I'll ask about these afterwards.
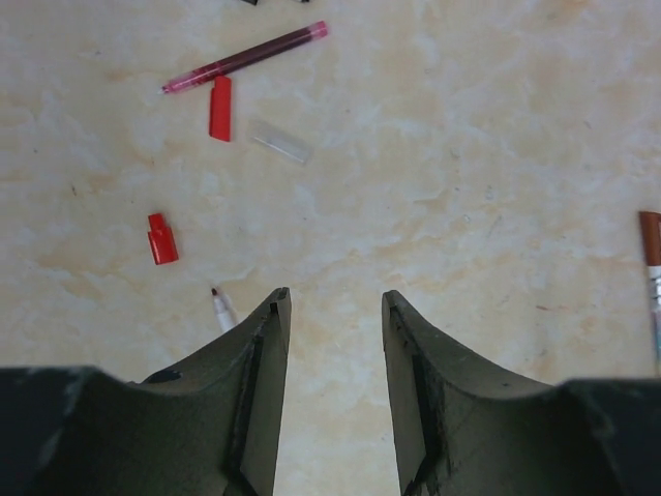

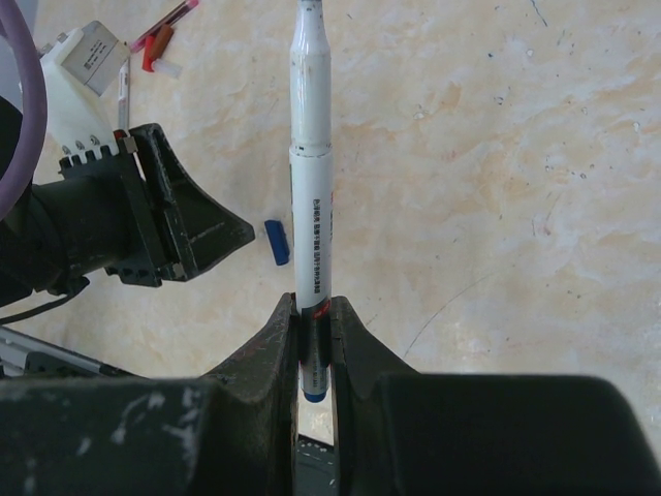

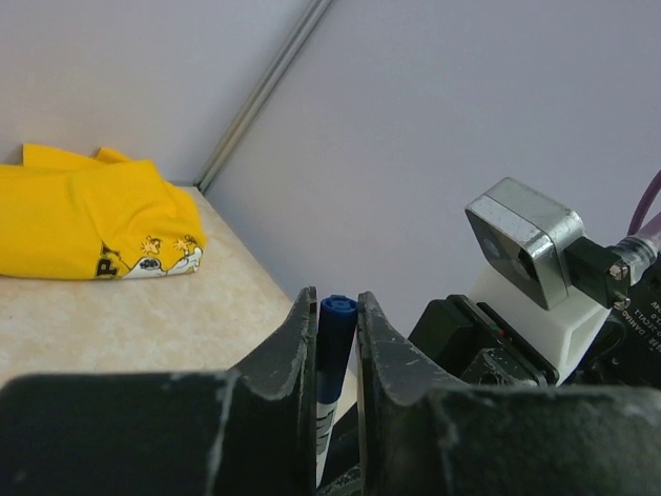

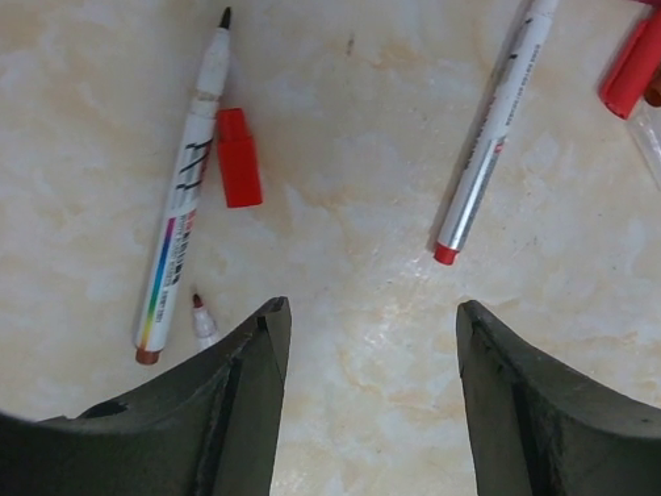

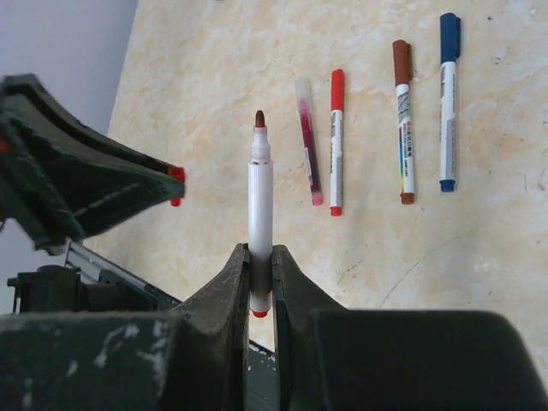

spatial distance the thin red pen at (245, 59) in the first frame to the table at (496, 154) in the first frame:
7 in
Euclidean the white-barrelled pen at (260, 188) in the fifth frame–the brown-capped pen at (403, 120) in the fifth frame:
8 in
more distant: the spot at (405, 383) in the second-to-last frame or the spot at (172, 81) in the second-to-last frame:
The spot at (405, 383) in the second-to-last frame
